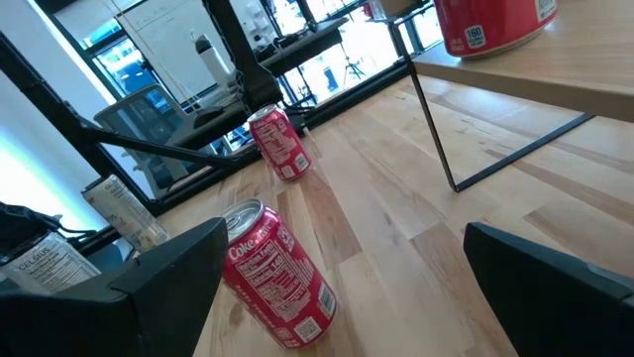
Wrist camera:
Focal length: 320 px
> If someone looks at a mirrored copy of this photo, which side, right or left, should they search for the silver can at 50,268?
right
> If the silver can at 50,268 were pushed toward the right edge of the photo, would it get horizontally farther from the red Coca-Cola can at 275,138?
no
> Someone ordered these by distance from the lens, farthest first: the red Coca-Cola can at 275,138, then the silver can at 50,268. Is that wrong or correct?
correct
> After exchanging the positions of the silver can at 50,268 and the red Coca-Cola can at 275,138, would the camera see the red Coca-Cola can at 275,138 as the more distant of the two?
no
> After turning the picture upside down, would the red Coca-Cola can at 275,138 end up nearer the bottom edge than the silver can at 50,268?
yes
